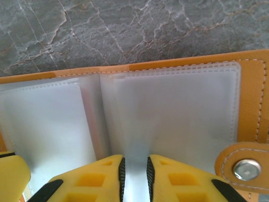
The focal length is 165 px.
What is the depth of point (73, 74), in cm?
8.7
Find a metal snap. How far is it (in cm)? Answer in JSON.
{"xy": [246, 168], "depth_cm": 7.2}
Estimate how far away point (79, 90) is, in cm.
7.9
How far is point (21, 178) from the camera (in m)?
0.086
